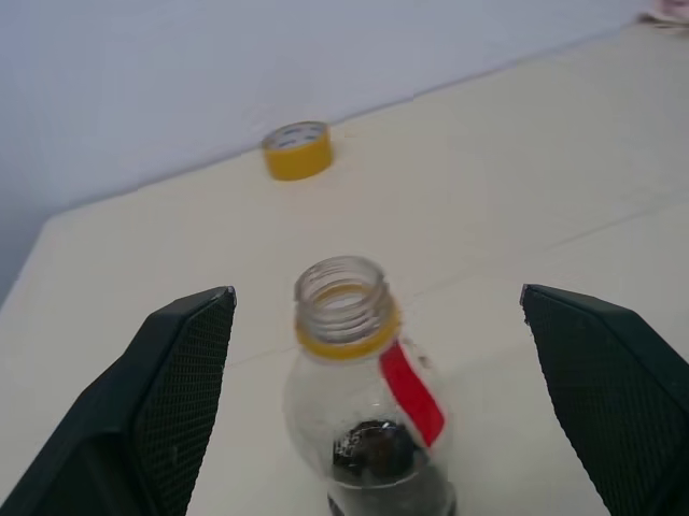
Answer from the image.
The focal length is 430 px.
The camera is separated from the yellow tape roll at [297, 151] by 20 inches.
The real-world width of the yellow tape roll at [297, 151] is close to 3 inches.
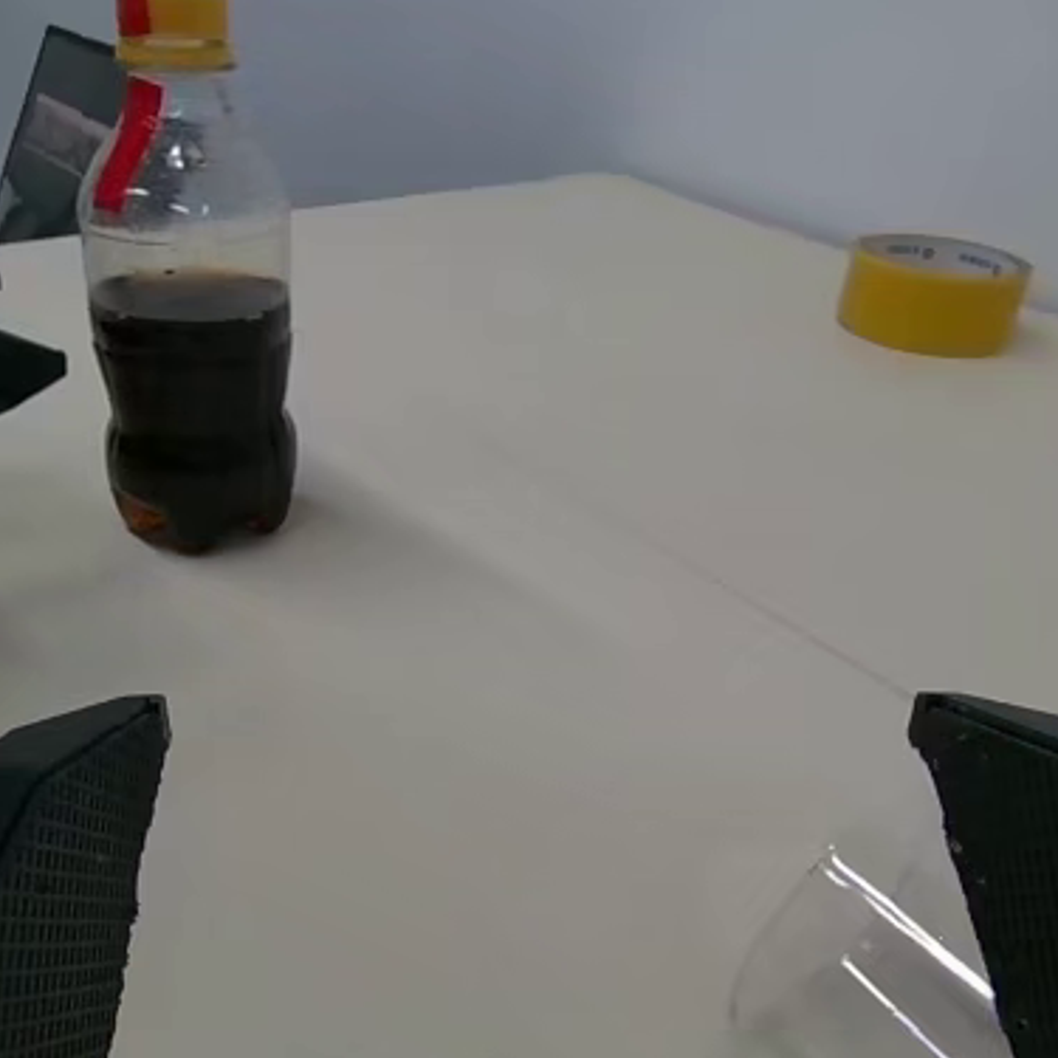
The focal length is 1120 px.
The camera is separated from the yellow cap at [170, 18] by 11 inches.
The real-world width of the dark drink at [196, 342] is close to 2 inches.
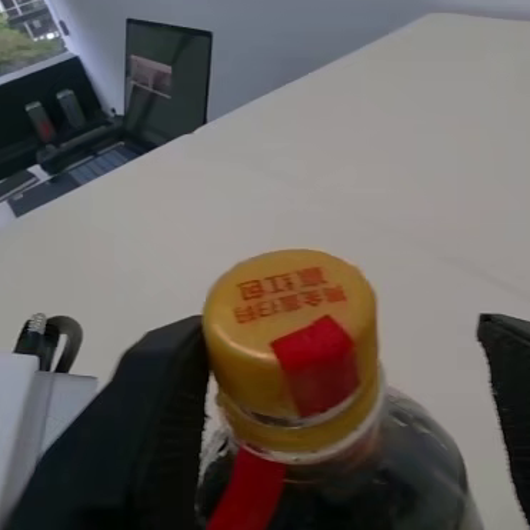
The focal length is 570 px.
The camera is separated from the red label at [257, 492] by 4 inches.
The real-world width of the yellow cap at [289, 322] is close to 1 inch.
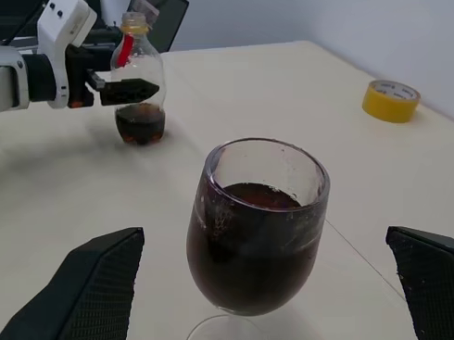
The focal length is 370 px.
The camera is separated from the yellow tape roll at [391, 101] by 24 inches.
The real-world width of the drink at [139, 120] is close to 2 inches.
